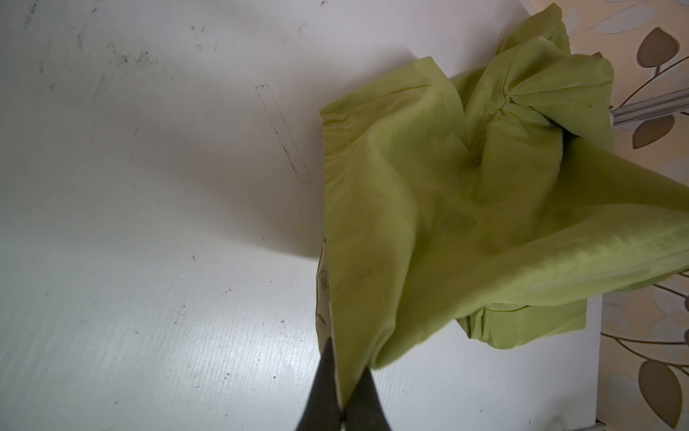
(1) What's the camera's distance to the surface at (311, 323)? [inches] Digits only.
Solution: 9
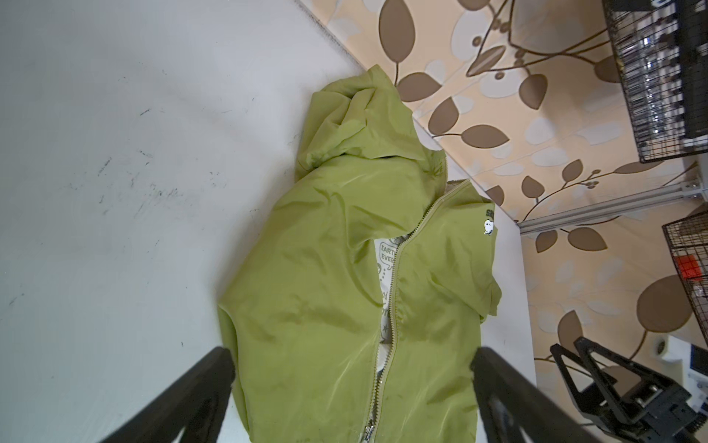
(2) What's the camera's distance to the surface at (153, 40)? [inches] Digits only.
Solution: 11
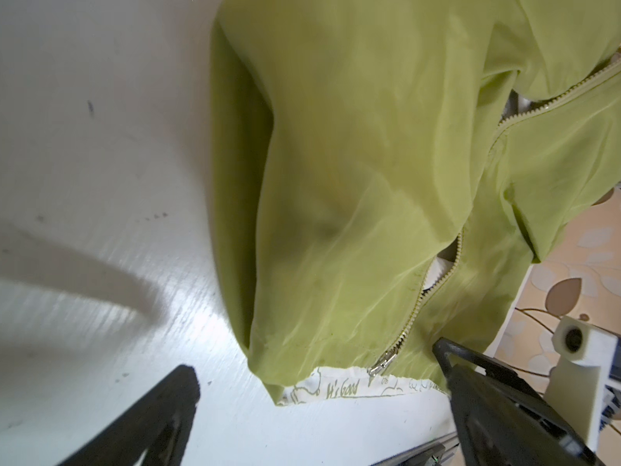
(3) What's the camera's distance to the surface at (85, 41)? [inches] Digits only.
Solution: 3
